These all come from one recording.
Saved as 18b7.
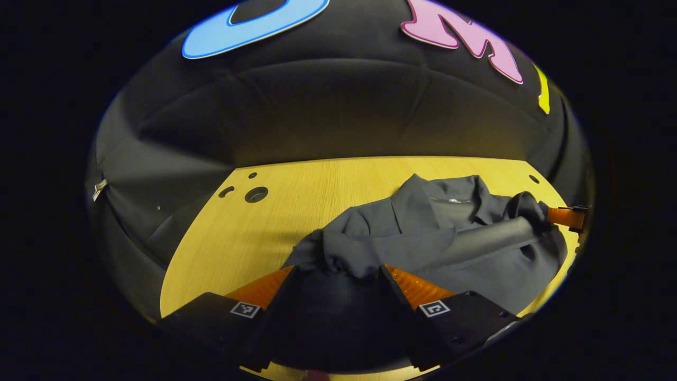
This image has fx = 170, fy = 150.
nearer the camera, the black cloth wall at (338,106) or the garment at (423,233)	the garment
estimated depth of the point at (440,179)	304 mm
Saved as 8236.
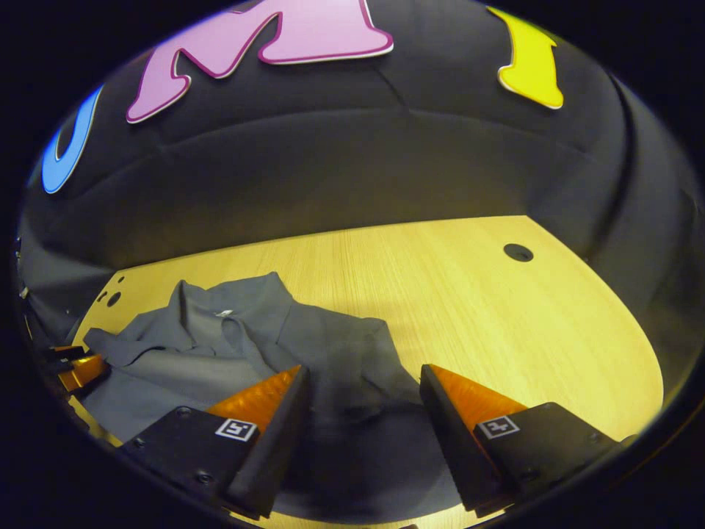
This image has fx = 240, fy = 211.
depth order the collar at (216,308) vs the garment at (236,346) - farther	the collar
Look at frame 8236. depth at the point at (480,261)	320 mm
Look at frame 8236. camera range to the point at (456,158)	313 mm
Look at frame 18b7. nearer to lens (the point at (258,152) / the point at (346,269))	the point at (346,269)
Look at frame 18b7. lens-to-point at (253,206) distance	305 mm
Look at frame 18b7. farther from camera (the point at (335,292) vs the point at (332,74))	the point at (332,74)
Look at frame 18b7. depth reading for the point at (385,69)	208 mm
